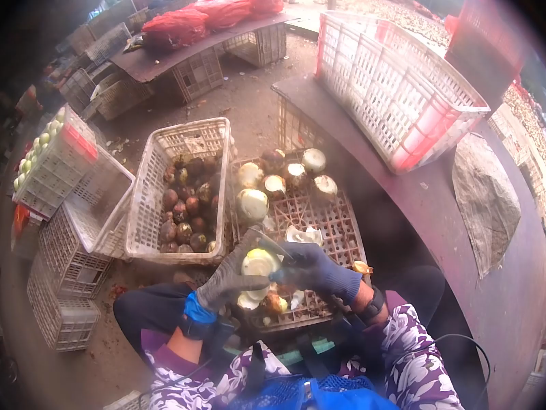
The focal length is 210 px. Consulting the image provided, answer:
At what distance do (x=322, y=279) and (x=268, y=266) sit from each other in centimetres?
8.4

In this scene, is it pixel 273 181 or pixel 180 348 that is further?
pixel 273 181

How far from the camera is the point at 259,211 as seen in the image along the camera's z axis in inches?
18.88

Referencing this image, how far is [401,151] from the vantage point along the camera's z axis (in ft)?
1.365

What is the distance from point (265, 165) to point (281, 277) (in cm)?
30.5

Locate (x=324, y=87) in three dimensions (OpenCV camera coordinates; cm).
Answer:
(16.2, -37.2, 57.4)

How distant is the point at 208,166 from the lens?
72.1 centimetres

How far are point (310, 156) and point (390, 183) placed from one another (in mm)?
219

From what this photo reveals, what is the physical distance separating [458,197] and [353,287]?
0.424 m

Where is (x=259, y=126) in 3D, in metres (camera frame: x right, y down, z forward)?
(-0.058, -0.356, 0.899)

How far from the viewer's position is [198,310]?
0.877 ft

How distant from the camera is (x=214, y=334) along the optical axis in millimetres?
282

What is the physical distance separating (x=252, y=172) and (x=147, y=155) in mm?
409

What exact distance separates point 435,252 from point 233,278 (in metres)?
0.459

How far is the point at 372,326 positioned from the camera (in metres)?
0.262

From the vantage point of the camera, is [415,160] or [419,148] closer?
[419,148]

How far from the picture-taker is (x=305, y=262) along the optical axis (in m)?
0.299

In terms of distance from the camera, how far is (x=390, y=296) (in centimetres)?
27.7

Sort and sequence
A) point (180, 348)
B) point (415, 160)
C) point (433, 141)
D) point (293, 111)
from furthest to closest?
point (293, 111)
point (415, 160)
point (433, 141)
point (180, 348)

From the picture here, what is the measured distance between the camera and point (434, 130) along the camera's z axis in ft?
1.023

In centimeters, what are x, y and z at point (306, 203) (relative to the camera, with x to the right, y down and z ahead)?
(8.6, -0.4, 53.8)

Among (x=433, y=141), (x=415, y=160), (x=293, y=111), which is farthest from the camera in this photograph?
(x=293, y=111)

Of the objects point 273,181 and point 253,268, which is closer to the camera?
point 253,268
